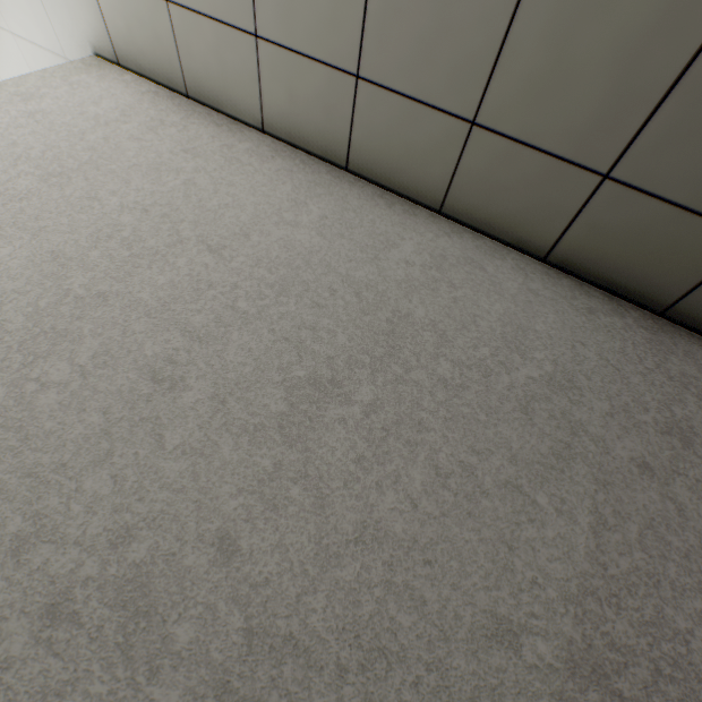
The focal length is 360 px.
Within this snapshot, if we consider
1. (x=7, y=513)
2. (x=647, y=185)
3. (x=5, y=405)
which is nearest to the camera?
(x=7, y=513)

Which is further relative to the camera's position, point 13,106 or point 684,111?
point 13,106

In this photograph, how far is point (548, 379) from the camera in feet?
4.04

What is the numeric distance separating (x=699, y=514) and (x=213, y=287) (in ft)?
5.43

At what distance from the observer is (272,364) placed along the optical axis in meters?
1.13

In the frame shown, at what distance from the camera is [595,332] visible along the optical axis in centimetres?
138

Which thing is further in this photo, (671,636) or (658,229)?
(658,229)

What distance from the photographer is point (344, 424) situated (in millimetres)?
1054

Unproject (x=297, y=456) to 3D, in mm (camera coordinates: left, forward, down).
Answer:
(146, 987, 287)

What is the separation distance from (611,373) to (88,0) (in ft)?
9.79

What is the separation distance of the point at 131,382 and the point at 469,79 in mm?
1480

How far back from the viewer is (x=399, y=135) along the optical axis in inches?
59.4

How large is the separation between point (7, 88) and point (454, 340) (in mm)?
2461

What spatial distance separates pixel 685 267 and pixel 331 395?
1367mm

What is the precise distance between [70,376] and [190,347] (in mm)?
322

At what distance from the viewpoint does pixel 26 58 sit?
243 centimetres

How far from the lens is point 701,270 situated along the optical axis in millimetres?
1286

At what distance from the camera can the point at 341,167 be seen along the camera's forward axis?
5.77 ft

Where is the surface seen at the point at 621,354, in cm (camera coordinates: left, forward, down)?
(-100, 133, 1)

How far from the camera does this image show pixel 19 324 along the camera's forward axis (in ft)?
3.62

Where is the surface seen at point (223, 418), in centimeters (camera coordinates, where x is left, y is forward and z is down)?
(36, 102, 19)

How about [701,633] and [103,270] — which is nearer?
[701,633]

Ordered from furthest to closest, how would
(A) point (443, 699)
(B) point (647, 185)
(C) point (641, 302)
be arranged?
(C) point (641, 302)
(B) point (647, 185)
(A) point (443, 699)
